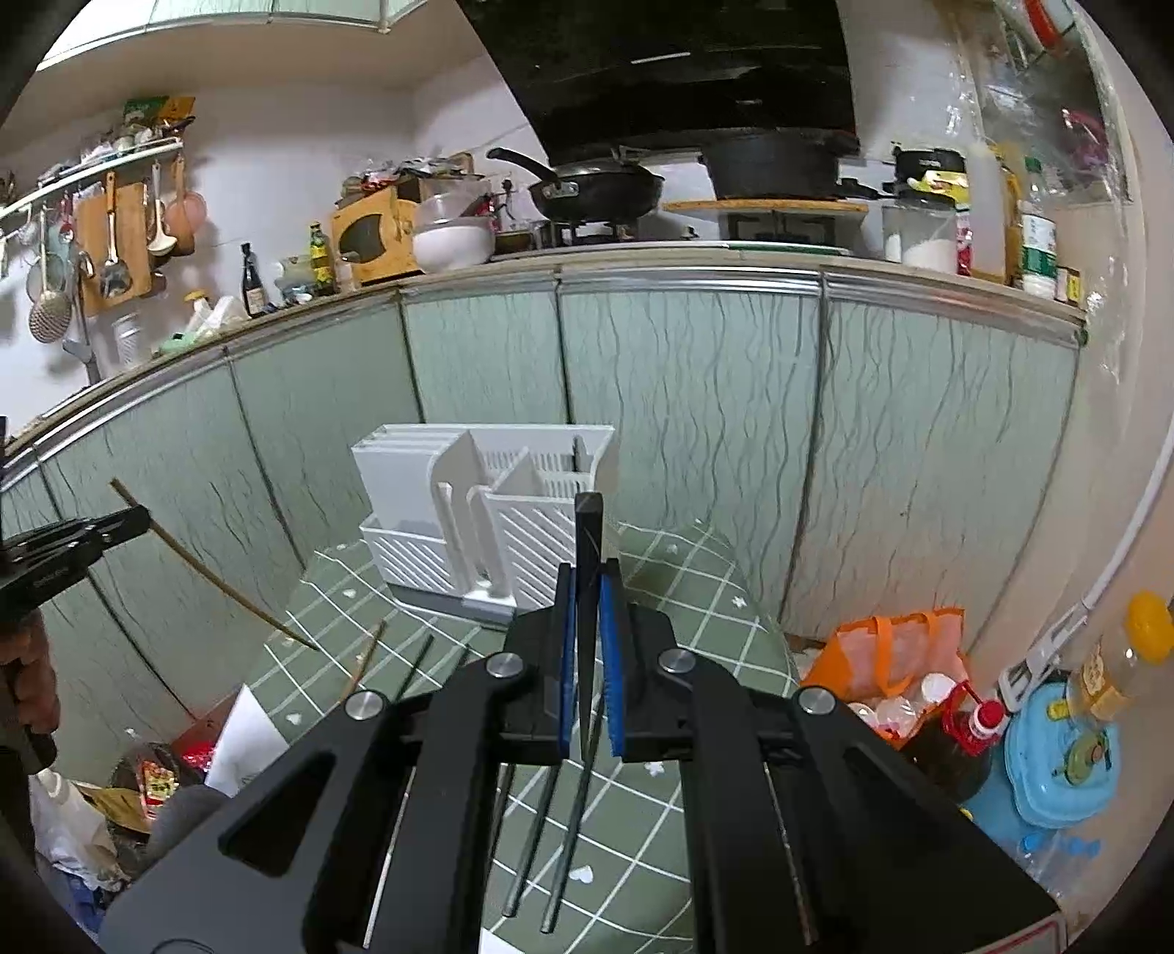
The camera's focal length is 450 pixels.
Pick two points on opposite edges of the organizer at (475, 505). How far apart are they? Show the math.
Actual size ≈ 16.3 cm
Edge pixels: (485, 425), (485, 601)
Apparent size = 601 - 425 = 176 px
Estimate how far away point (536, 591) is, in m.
0.374
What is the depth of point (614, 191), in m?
0.827
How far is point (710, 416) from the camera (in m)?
0.704
